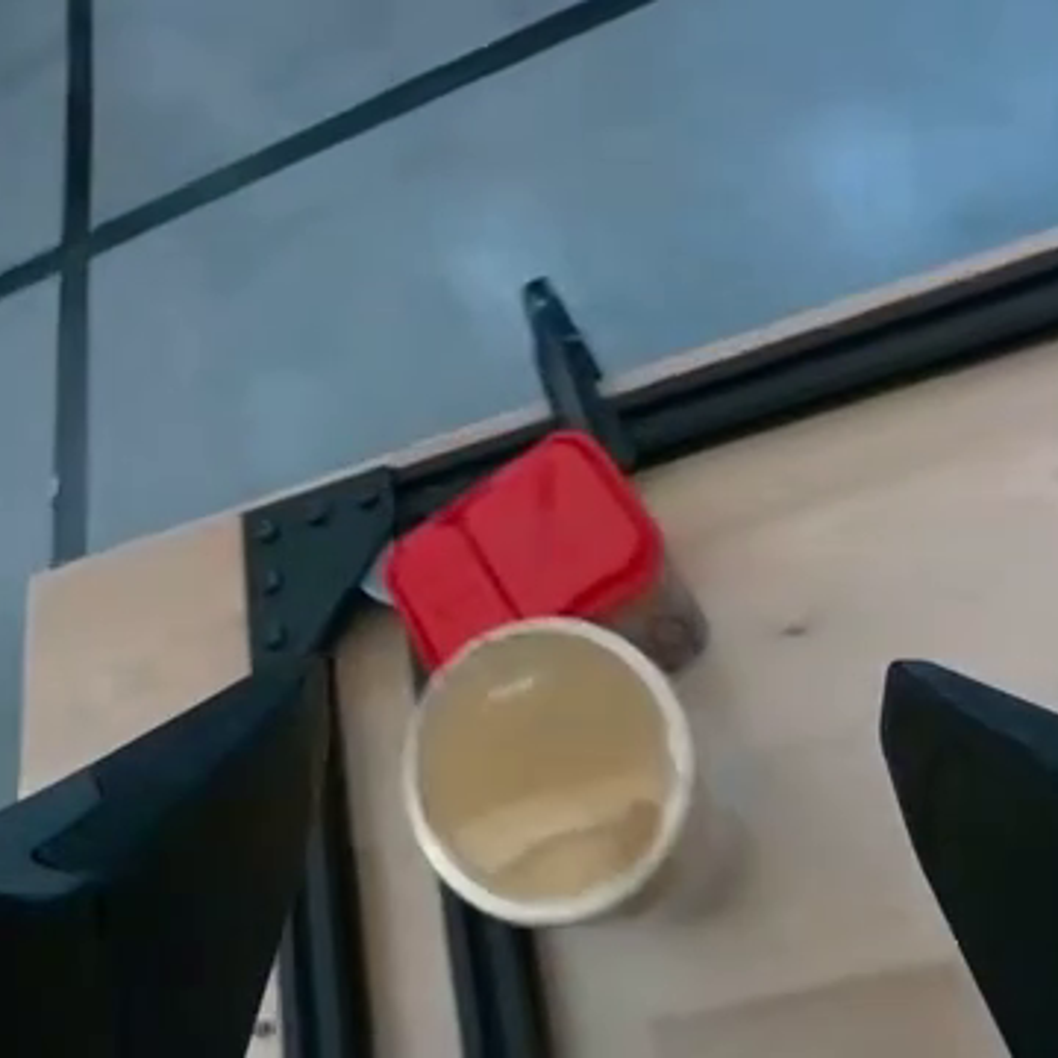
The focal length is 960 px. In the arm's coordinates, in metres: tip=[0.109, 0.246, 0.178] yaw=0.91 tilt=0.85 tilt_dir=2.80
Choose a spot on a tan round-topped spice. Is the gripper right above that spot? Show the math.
Tan round-topped spice: at (545, 771)
Spot straight below the gripper: (691, 808)
Offset right in the image ~ -0.028 m
Offset up in the image ~ 0.009 m
Image right, in the arm's axes = (cos(yaw), sin(yaw)) = (cos(0.91), sin(0.91)) = (0.614, 0.790)
Image up, in the arm's axes = (-sin(yaw), cos(yaw)) = (-0.790, 0.614)
Move = offset right * image right + offset up * image up = -0.028 * (0.614, 0.790) + 0.009 * (-0.790, 0.614) = (-0.024, -0.017) m
New position = tip + move = (0.109, 0.246) + (-0.024, -0.017) = (0.085, 0.229) m
Distance to move = sqrt((-0.024)**2 + (-0.017)**2) = 0.029 m
Lined up (within 0.02 m)? 0.029 >= 0.02, so no
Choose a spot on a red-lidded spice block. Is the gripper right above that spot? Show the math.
Red-lidded spice block: at (527, 545)
Spot straight below the gripper: (691, 808)
Offset right in the image ~ -0.038 m
Offset up in the image ~ 0.069 m
Image right, in the arm's axes = (cos(yaw), sin(yaw)) = (cos(0.91), sin(0.91)) = (0.614, 0.790)
Image up, in the arm's axes = (-sin(yaw), cos(yaw)) = (-0.790, 0.614)
Move = offset right * image right + offset up * image up = -0.038 * (0.614, 0.790) + 0.069 * (-0.790, 0.614) = (-0.078, 0.012) m
New position = tip + move = (0.109, 0.246) + (-0.078, 0.012) = (0.031, 0.258) m
Distance to move = sqrt((-0.078)**2 + 0.012**2) = 0.079 m
Lined up (within 0.02 m)? 0.079 >= 0.02, so no
